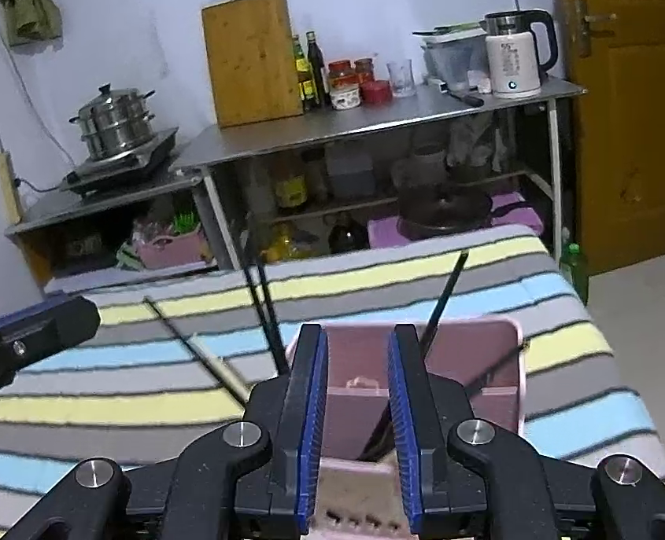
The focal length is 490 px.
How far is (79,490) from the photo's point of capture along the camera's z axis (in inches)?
2.34

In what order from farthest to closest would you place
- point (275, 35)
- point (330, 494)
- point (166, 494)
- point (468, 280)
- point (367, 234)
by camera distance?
point (367, 234) > point (275, 35) > point (468, 280) > point (330, 494) > point (166, 494)

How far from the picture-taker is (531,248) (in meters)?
0.597

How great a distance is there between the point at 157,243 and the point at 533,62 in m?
1.197

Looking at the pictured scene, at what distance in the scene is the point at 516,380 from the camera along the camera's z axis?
272 millimetres

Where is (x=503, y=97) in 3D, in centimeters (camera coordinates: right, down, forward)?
(46.4, -46.3, 119.7)

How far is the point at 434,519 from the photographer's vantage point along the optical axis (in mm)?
62

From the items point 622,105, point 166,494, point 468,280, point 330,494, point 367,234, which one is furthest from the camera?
point 367,234

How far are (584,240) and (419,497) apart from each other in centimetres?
168.3

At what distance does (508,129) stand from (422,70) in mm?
369

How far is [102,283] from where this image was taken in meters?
1.442

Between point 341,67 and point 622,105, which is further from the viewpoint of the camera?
point 341,67

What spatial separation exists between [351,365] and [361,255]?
0.361 meters

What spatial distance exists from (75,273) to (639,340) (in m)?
1.849

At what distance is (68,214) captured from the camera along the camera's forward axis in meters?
1.310

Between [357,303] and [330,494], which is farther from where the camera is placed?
[357,303]

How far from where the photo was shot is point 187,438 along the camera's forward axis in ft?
1.458

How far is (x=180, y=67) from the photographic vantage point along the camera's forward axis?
61.71 inches

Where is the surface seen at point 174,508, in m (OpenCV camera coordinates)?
(-0.022, 0.033, 0.059)

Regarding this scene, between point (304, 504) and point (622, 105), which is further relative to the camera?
point (622, 105)

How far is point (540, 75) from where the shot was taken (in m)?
1.229

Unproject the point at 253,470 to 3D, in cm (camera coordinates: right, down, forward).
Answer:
(-1.3, 3.2, 7.1)

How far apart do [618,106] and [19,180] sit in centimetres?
198.5
